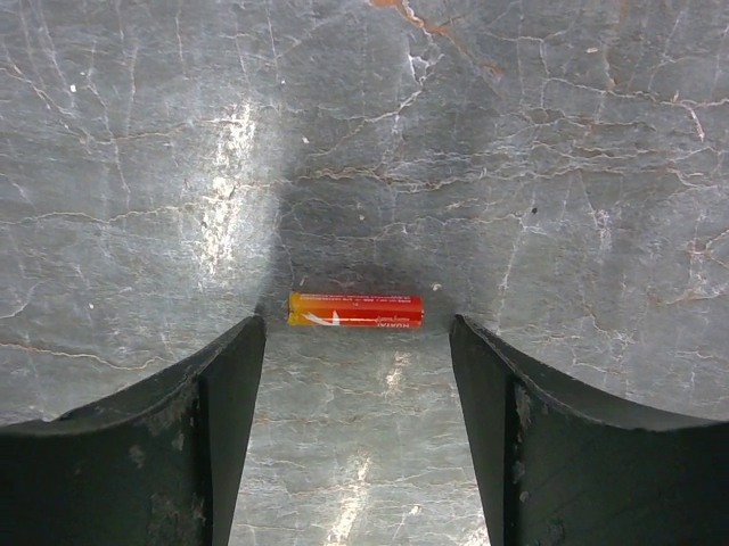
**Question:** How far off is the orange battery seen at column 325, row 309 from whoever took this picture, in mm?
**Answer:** About 146 mm

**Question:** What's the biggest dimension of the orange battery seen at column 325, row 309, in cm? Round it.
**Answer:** About 4 cm

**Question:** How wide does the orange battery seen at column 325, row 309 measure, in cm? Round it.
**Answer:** About 1 cm

